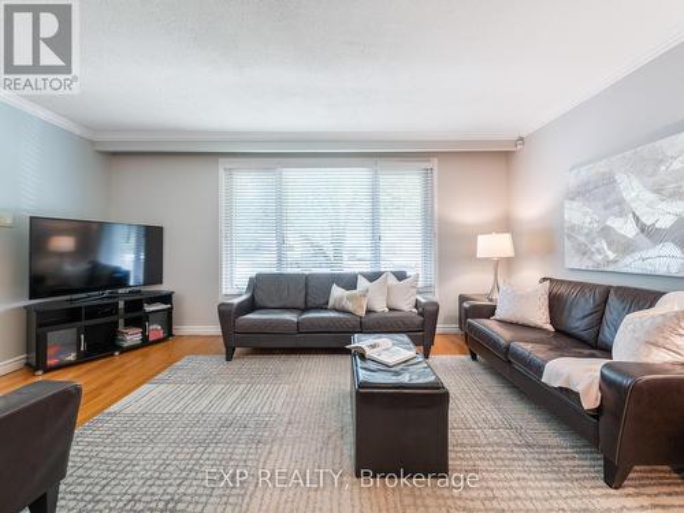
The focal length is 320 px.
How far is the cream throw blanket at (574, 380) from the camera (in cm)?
179.6
